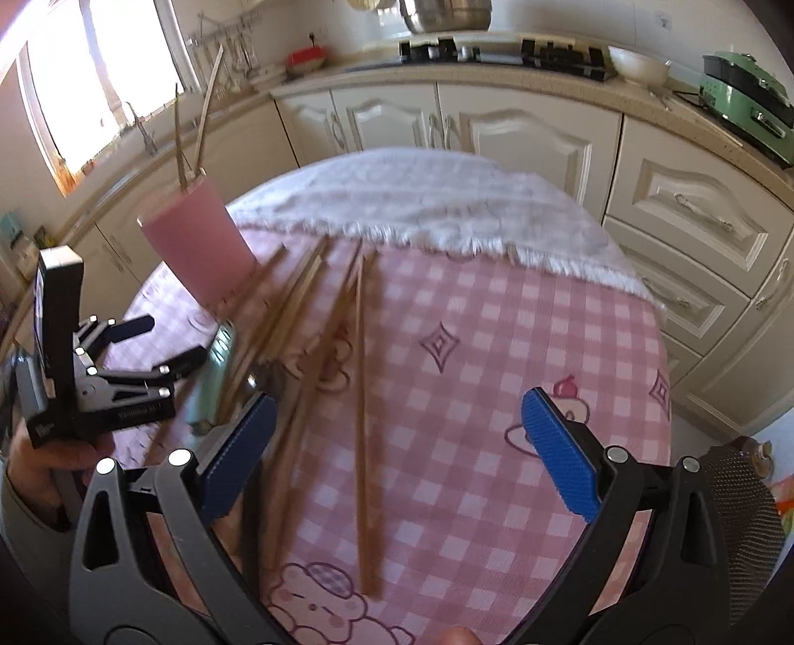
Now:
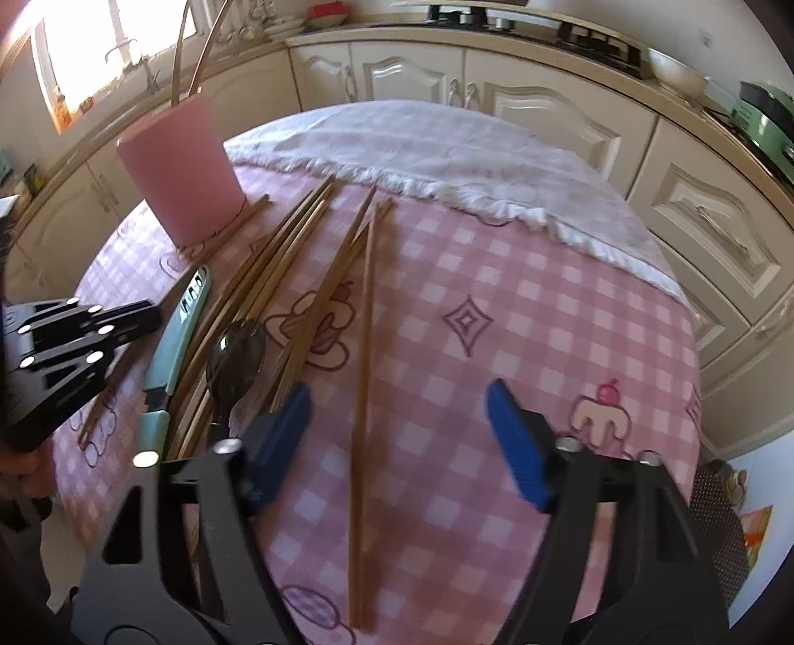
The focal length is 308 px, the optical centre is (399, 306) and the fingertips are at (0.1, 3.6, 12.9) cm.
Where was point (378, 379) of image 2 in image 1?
[372, 395]
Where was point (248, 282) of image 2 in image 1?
[267, 331]
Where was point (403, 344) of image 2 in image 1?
[390, 367]
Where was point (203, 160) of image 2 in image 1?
[216, 232]
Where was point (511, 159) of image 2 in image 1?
[477, 194]
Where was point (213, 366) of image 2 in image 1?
[246, 399]
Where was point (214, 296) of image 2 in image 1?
[241, 344]
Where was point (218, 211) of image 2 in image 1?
[233, 272]
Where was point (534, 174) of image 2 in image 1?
[497, 206]
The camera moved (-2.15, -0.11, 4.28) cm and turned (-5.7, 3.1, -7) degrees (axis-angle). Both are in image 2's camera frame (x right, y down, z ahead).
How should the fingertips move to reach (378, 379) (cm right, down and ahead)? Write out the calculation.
Same point in image 1: (372, 395)
Lens distortion: small
With the camera's turn undone = (372, 395) rotated by (5.7, -3.1, 7) degrees = (347, 358)
Shift in x = 347 − 378 = -31 px
Pixels from centre = 347 − 399 = -52 px
Depth = (focal length × move right − pixels from centre × move ahead) ÷ shift = (308 × (-2.15) − (-52) × 4.28) ÷ (-31) = (-662.2 − (-222.56)) ÷ (-31) = -439.64 ÷ (-31) = 14.2 cm
Right of the camera = (x − centre x) × depth ÷ focal length = (378 − 399) × 14.2 ÷ 308 = -1.0 cm
Down from the camera = (y − centre y) × depth ÷ focal length = (379 − 306) × 14.2 ÷ 308 = 3.4 cm
Offset = (right, down, depth) − fingertips = (-1.0, 3.4, 14.2) − (0.1, 3.6, 12.9) = (-1.1, -0.2, 1.3) cm
Between the fingers? maybe
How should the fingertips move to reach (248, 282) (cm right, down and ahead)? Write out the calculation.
Same point in image 1: (267, 331)
Lens distortion: small
With the camera's turn undone = (267, 331) rotated by (5.7, -3.1, 7) degrees = (247, 283)
Shift in x = 247 − 248 = -1 px, too small to triangulate
Depth ≈ 17.3 cm
Right of the camera ≈ -9.3 cm
Down from the camera ≈ -1.4 cm
Offset = (right, down, depth) − fingertips = (-9.3, -1.4, 17.3) − (0.1, 3.6, 12.9) = (-9.4, -5.0, 4.4) cm
Between the fingers? no
